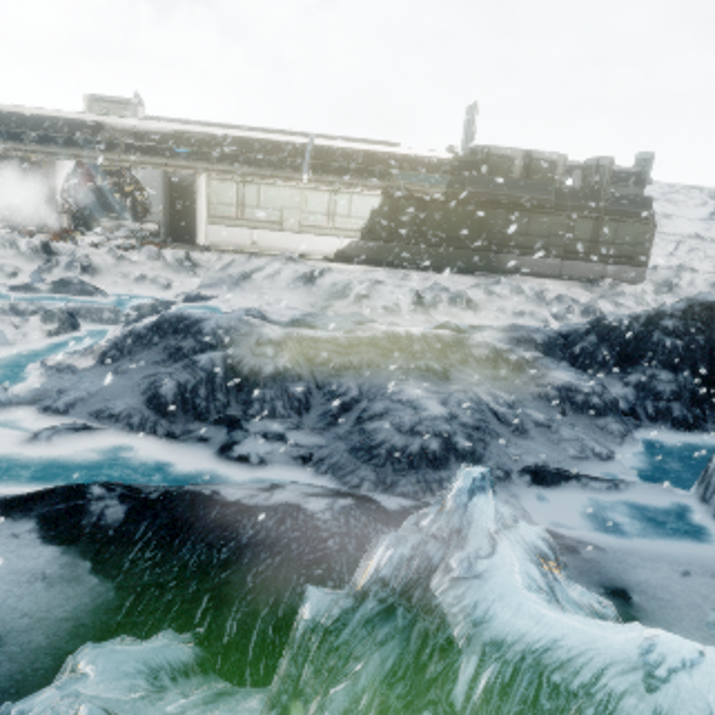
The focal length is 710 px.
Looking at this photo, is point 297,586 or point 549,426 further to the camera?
point 549,426

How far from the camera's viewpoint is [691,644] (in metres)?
2.15

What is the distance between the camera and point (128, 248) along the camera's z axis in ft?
92.3

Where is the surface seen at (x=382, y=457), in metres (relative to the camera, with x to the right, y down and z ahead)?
(0.41, 1.64, 11.31)

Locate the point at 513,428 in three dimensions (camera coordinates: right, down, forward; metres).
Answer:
(2.96, 1.38, 13.25)

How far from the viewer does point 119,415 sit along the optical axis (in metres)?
12.8

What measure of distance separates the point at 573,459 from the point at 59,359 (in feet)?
36.1

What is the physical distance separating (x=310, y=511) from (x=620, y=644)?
556 centimetres

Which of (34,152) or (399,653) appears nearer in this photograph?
(399,653)

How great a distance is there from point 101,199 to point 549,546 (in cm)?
3791

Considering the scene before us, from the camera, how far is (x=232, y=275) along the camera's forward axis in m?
26.1

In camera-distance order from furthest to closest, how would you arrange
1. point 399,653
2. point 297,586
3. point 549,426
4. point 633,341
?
point 633,341
point 549,426
point 297,586
point 399,653

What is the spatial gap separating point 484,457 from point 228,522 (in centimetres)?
544

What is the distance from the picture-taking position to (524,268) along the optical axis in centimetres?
2961

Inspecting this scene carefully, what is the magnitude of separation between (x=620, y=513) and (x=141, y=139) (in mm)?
26120

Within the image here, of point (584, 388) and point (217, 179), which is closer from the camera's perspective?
point (584, 388)

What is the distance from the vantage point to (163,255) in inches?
1044

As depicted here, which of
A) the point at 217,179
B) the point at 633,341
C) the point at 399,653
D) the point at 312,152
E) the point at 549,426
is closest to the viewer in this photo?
the point at 399,653

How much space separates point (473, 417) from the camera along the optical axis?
512 inches

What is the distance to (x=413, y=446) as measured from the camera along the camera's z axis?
11433 millimetres

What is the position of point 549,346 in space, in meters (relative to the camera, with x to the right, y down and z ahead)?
(4.92, -0.22, 18.09)

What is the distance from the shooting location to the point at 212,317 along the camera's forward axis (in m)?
15.5

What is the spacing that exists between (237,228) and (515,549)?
2765cm
